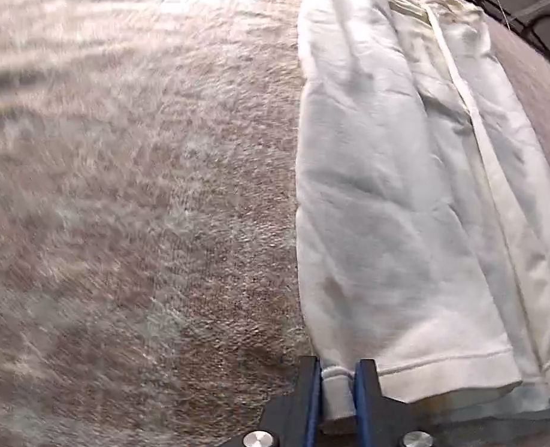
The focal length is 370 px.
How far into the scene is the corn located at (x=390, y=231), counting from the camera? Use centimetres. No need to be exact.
This photo doesn't show any corn.
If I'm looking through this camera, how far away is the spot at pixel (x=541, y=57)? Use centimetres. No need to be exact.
about 49 cm
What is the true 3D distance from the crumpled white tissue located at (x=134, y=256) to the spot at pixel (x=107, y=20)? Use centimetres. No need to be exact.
There isn't a crumpled white tissue in this view.
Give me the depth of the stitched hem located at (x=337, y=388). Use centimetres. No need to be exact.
about 11 cm
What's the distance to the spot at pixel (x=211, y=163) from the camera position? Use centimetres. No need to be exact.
about 16 cm
